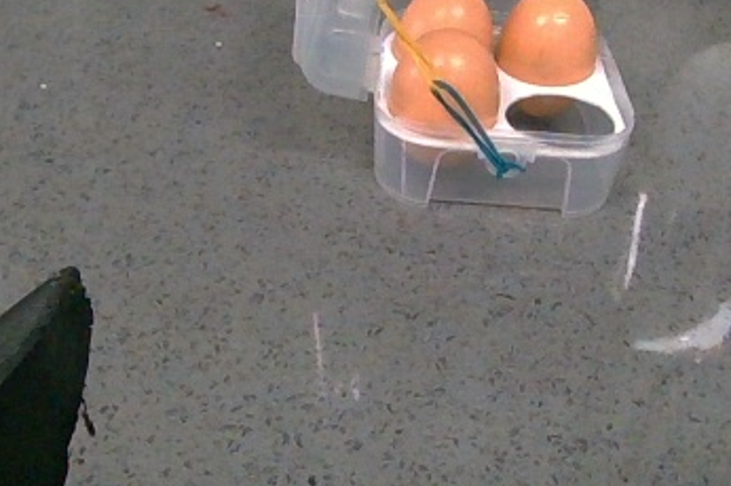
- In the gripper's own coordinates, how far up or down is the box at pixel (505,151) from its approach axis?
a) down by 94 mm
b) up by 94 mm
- a) down by 94 mm
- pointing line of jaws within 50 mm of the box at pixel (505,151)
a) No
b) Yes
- a) No
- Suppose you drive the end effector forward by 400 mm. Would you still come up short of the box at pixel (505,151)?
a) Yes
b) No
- b) No
